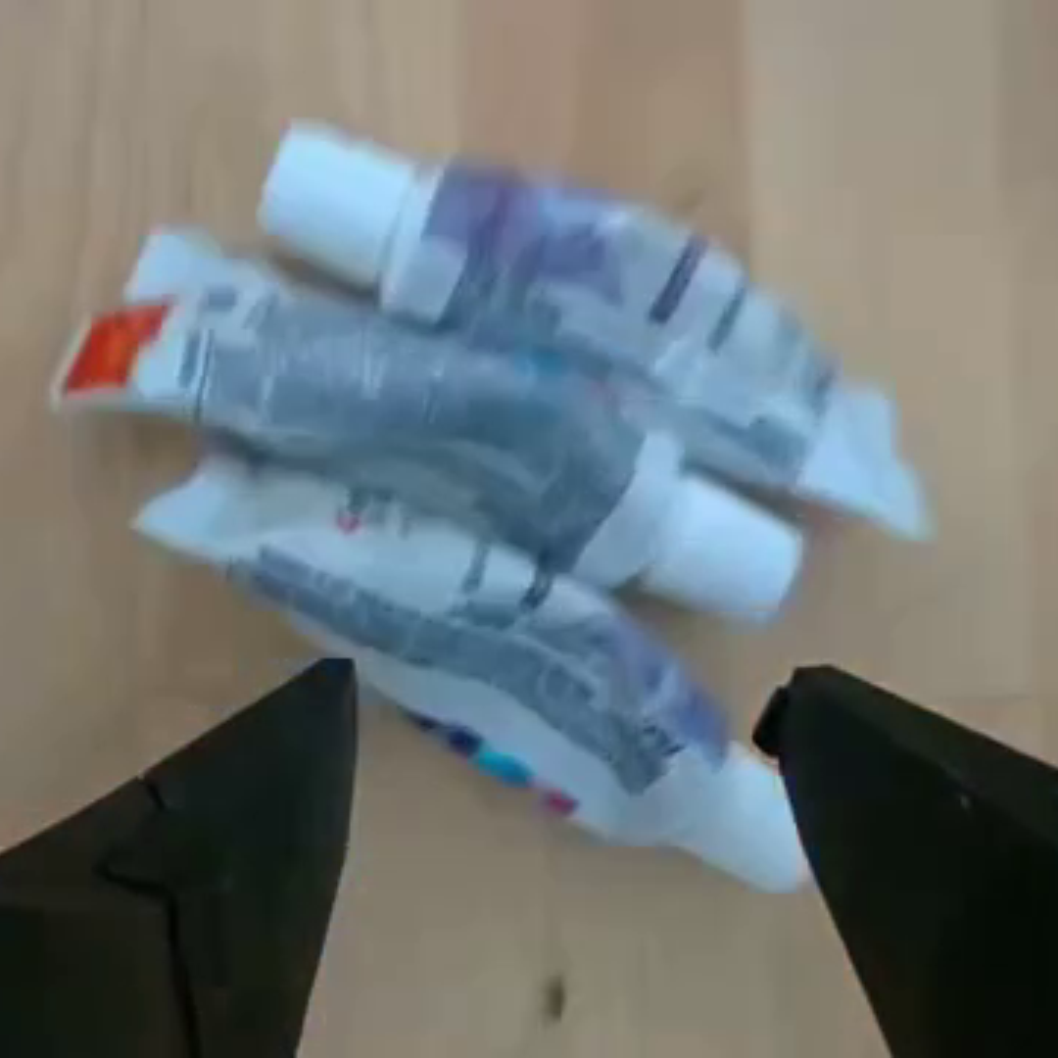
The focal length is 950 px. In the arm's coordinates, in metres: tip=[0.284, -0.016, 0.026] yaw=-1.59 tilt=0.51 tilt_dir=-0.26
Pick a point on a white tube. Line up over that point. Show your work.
White tube: at (498, 648)
Where the gripper would land: (535, 690)
Error right in the picture ≈ -0.005 m
Error up in the picture ≈ 0.006 m
Picture right, in the arm's axes = (cos(yaw), sin(yaw)) = (cos(-1.59), sin(-1.59)) = (-0.019, -1.000)
Picture up, in the arm's axes = (-sin(yaw), cos(yaw)) = (1.000, -0.019)
Move = error right × picture right + error up × picture up = -0.005 × (-0.019, -1.000) + 0.006 × (1.000, -0.019) = (0.006, 0.005) m
New position = tip + move = (0.284, -0.016) + (0.006, 0.005) = (0.290, -0.011) m
Length of the move = √(0.006² + 0.005²) = 0.008 m
Lined up to begin with (within 0.02 m)? 0.008 < 0.02, so yes
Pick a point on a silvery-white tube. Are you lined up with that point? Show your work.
Silvery-white tube: at (430, 415)
Where the gripper would land: (535, 690)
Error right in the picture ≈ -0.015 m
Error up in the picture ≈ 0.035 m
Picture right, in the arm's axes = (cos(yaw), sin(yaw)) = (cos(-1.59), sin(-1.59)) = (-0.019, -1.000)
Picture up, in the arm's axes = (-sin(yaw), cos(yaw)) = (1.000, -0.019)
Move = error right × picture right + error up × picture up = -0.015 × (-0.019, -1.000) + 0.035 × (1.000, -0.019) = (0.035, 0.014) m
New position = tip + move = (0.284, -0.016) + (0.035, 0.014) = (0.319, -0.002) m
Length of the move = √(0.035² + 0.014²) = 0.038 m
Lined up (within 0.02 m)? 0.038 ≥ 0.02, so no
